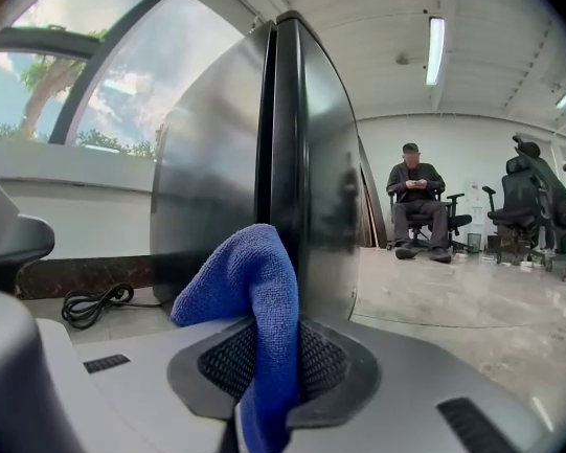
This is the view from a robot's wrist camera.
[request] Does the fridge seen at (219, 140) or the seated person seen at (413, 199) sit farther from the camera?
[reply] the seated person
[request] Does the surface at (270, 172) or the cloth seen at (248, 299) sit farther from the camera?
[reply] the surface at (270, 172)
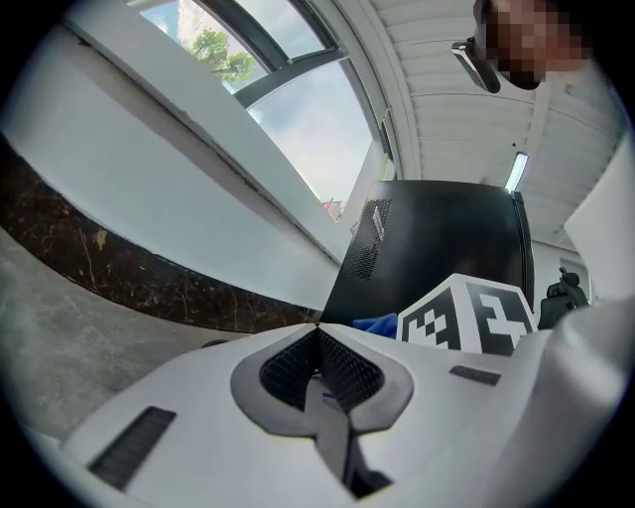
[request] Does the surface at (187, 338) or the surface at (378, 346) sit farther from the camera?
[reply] the surface at (187, 338)
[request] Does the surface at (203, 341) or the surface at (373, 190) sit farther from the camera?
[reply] the surface at (373, 190)
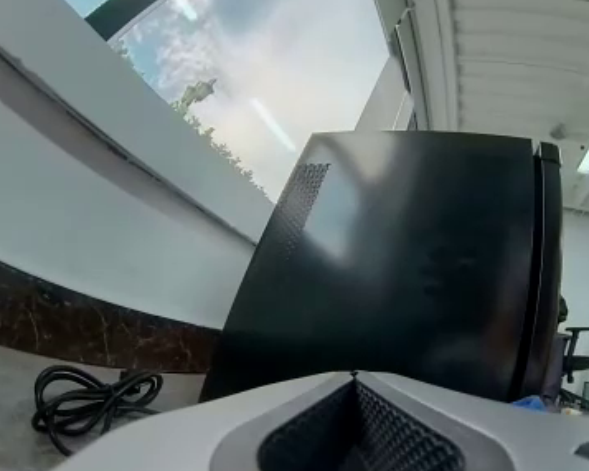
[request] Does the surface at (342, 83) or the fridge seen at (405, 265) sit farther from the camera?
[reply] the surface at (342, 83)
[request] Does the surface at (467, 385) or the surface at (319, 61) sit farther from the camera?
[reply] the surface at (319, 61)
